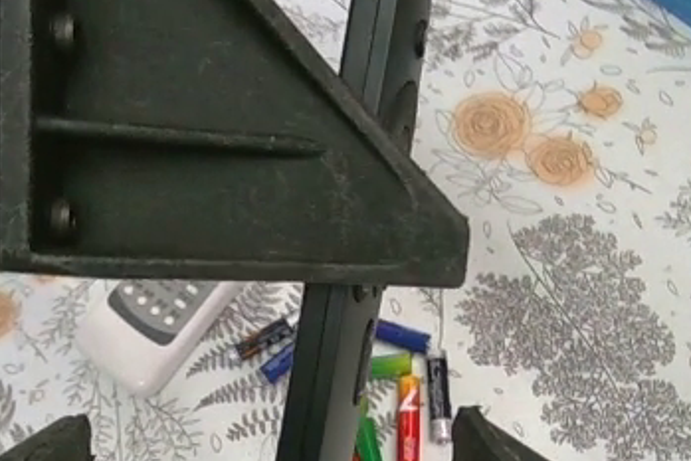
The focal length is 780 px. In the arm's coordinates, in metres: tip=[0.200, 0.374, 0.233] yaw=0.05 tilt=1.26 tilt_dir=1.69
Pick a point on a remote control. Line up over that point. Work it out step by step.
Remote control: pixel (139, 335)
Where the gripper would land: (281, 446)
Error right in the image ≈ -0.113 m
Error up in the image ≈ 0.106 m
Image right, in the arm's axes = (cos(yaw), sin(yaw)) = (cos(0.05), sin(0.05)) = (0.999, 0.050)
Image up, in the arm's axes = (-sin(yaw), cos(yaw)) = (-0.050, 0.999)
Move = error right × image right + error up × image up = -0.113 × (0.999, 0.050) + 0.106 × (-0.050, 0.999) = (-0.118, 0.100) m
New position = tip + move = (0.200, 0.374) + (-0.118, 0.100) = (0.082, 0.474) m
Length of the move = √((-0.118)² + 0.100²) = 0.155 m
Lined up before moving (within 0.02 m)? 0.155 ≥ 0.02, so no
